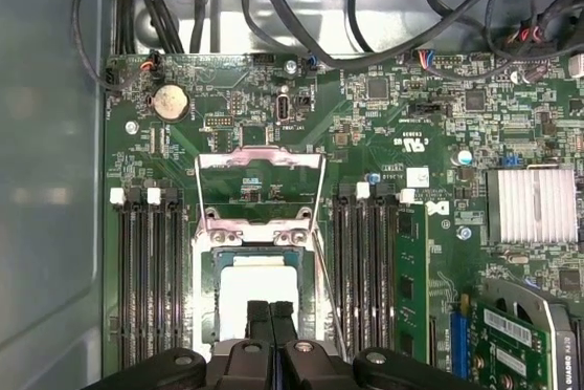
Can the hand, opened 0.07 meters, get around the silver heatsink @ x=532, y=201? yes
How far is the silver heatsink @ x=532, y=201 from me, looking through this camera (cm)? 23.1
